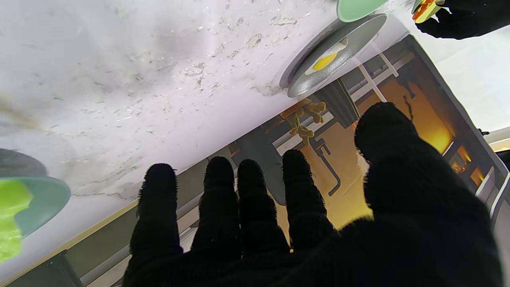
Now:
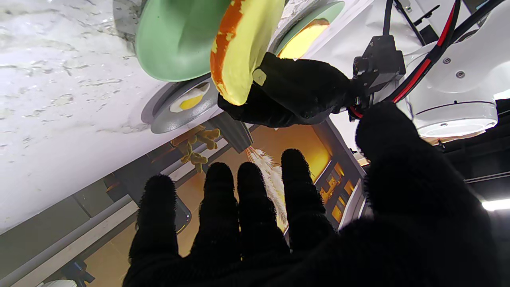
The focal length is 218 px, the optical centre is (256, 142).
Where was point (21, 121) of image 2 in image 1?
[223, 64]
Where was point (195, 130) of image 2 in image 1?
[301, 103]
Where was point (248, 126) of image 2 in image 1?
[354, 99]
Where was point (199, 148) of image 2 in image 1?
[305, 122]
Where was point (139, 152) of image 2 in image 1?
[259, 121]
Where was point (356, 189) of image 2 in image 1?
[487, 179]
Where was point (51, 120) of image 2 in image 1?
[236, 68]
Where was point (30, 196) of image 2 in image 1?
[190, 151]
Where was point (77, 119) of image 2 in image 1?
[249, 70]
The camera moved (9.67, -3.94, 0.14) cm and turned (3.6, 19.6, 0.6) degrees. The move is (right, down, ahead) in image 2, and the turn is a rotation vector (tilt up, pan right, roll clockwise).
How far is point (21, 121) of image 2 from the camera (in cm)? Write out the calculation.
Match in image 1: (223, 64)
Lens distortion: small
With the camera's turn undone = (223, 64) rotated by (-3.6, -19.6, -0.6) degrees = (140, 72)
Shift in x = 140 - 21 = 119 px
Pixels from centre = 140 - 256 = -116 px
Depth = (focal length * move right - pixels from centre * move ahead) / shift = (218 * 9.67 - (-116) * 0.14) / 119 = (2108.06 - (-16.24)) / 119 = 2124.3 / 119 = 17.9 cm
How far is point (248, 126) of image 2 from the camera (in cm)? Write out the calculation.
Match in image 1: (354, 99)
Lens distortion: small
With the camera's turn undone = (354, 99) rotated by (-3.6, -19.6, -0.6) degrees = (273, 116)
Shift in x = 273 - 248 = 25 px
Pixels from centre = 273 - 256 = 17 px
Depth = (focal length * move right - pixels from centre * move ahead) / shift = (218 * 9.67 - 17 * 0.14) / 25 = (2108.06 - 2.38) / 25 = 2105.68 / 25 = 84.2 cm
